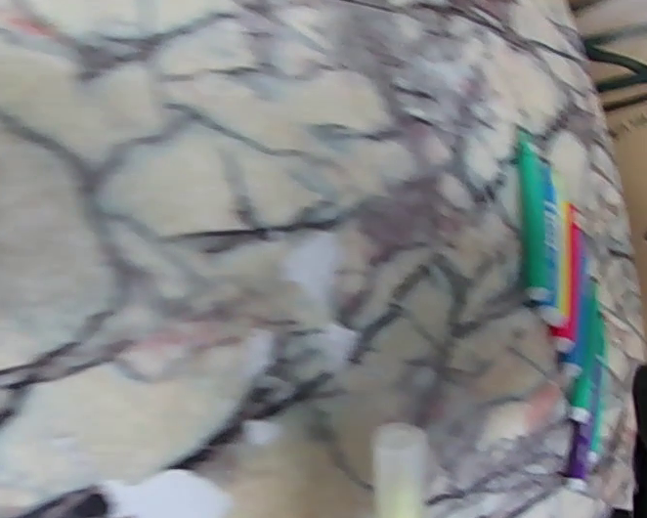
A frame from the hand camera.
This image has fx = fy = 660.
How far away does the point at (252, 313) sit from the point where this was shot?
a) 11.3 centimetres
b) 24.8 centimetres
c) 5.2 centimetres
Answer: b) 24.8 centimetres
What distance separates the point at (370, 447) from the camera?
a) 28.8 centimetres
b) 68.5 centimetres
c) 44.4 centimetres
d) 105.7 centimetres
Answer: a) 28.8 centimetres
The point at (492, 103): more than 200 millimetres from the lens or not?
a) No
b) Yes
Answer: b) Yes
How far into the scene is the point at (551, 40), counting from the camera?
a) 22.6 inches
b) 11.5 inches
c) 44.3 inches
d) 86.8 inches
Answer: a) 22.6 inches
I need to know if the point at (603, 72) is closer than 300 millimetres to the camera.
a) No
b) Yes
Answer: a) No
